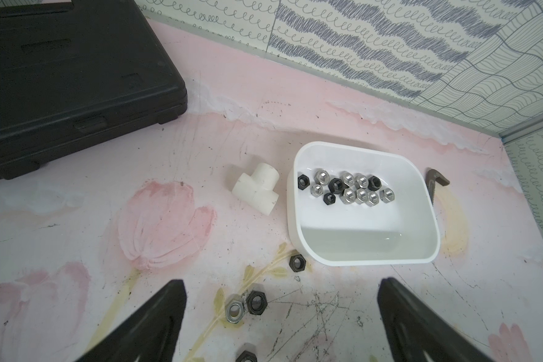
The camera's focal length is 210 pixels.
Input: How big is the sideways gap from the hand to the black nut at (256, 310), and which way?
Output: Left 3.3 cm
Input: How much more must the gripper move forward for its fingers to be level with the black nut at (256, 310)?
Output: 9.5 cm
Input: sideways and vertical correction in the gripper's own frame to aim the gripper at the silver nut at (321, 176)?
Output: Right 6.8 cm, down 8.0 cm
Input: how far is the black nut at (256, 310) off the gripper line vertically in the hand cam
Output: Down 17.0 cm
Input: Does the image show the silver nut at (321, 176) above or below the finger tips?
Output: Above
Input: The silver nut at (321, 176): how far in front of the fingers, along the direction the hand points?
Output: 26.2 cm
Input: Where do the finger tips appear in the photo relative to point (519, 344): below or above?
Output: Above
